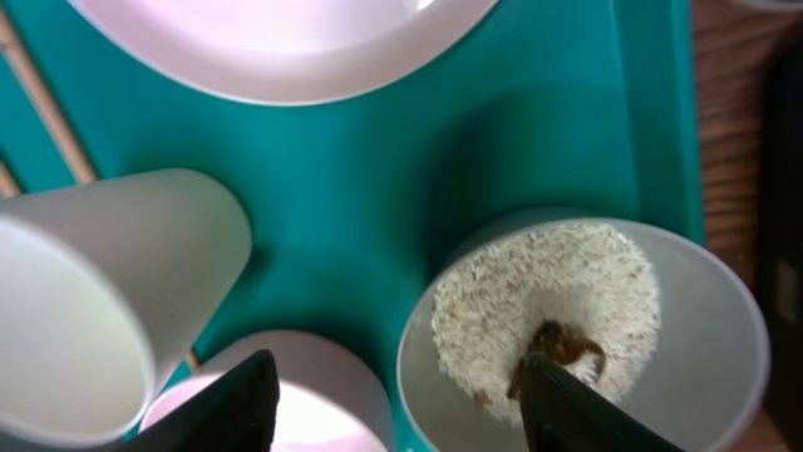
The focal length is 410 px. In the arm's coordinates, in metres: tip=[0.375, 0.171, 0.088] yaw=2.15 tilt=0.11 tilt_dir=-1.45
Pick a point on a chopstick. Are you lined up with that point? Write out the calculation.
Chopstick: pixel (54, 113)
Spot straight below the gripper: (418, 232)
Error right in the picture ≈ -0.158 m
Error up in the picture ≈ 0.047 m
Picture right, in the arm's axes = (cos(yaw), sin(yaw)) = (cos(2.15), sin(2.15)) = (-0.547, 0.837)
Picture up, in the arm's axes = (-sin(yaw), cos(yaw)) = (-0.837, -0.547)
Move = error right × picture right + error up × picture up = -0.158 × (-0.547, 0.837) + 0.047 × (-0.837, -0.547) = (0.047, -0.158) m
New position = tip + move = (0.375, 0.171) + (0.047, -0.158) = (0.422, 0.013) m
Distance to move = √(0.047² + (-0.158)²) = 0.165 m
Lined up (within 0.02 m)? 0.165 ≥ 0.02, so no
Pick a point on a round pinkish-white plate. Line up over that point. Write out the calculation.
Round pinkish-white plate: pixel (271, 52)
Spot straight below the gripper: (418, 232)
Error right in the picture ≈ -0.055 m
Error up in the picture ≈ 0.071 m
Picture right, in the arm's axes = (cos(yaw), sin(yaw)) = (cos(2.15), sin(2.15)) = (-0.547, 0.837)
Picture up, in the arm's axes = (-sin(yaw), cos(yaw)) = (-0.837, -0.547)
Move = error right × picture right + error up × picture up = -0.055 × (-0.547, 0.837) + 0.071 × (-0.837, -0.547) = (-0.029, -0.085) m
New position = tip + move = (0.375, 0.171) + (-0.029, -0.085) = (0.346, 0.086) m
Distance to move = √((-0.029)² + (-0.085)²) = 0.090 m
Lined up to begin with (within 0.02 m)? 0.090 ≥ 0.02, so no
